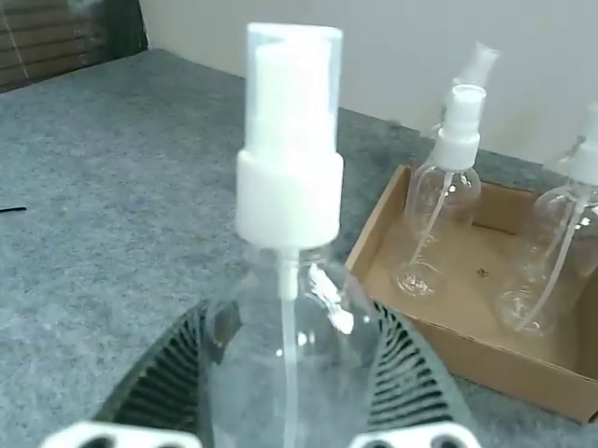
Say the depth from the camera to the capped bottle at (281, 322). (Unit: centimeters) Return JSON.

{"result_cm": 8.8}

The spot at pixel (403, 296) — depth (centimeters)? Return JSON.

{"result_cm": 29.2}

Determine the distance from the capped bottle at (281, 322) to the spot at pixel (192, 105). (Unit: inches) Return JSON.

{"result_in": 19.6}

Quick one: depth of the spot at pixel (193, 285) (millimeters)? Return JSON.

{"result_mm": 299}

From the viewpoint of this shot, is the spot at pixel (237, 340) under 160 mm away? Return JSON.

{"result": true}

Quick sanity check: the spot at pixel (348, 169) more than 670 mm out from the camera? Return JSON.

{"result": false}

